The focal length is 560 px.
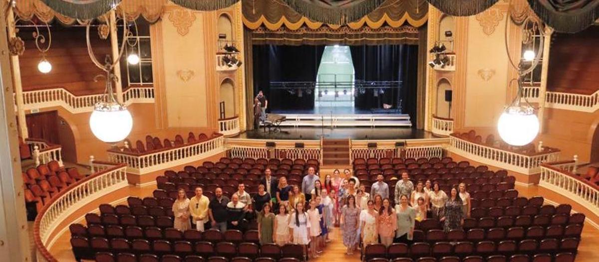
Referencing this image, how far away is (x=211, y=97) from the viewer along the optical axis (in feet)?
62.9

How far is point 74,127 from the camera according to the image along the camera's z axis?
17656 millimetres

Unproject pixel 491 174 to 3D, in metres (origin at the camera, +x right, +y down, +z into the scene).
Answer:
(4.64, 1.04, 13.62)

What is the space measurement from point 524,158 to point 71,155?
44.9 ft

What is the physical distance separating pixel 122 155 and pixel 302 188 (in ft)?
20.5

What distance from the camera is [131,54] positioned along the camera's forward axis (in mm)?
17109

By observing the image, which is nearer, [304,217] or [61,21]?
[304,217]

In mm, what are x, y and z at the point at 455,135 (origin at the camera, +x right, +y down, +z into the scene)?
(4991, 152, 18031)

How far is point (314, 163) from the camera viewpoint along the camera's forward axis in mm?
15000

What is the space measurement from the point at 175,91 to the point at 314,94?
24.3 ft

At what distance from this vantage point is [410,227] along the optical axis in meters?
9.34

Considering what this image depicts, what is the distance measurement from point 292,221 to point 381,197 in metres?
1.54

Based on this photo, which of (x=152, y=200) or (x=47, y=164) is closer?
(x=152, y=200)

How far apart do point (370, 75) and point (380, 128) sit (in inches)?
174

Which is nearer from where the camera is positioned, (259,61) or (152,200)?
(152,200)

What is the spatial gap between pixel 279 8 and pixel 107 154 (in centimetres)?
756

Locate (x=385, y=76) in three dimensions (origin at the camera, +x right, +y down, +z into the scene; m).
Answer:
(3.66, -2.34, 24.12)

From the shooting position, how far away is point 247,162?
592 inches

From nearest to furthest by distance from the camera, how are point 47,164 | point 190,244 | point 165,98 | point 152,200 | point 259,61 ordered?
point 190,244, point 152,200, point 47,164, point 165,98, point 259,61

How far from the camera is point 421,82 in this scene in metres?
20.6

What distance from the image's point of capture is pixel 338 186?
11.4 metres

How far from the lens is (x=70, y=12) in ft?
18.8

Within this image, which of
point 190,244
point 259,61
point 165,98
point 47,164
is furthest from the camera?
point 259,61
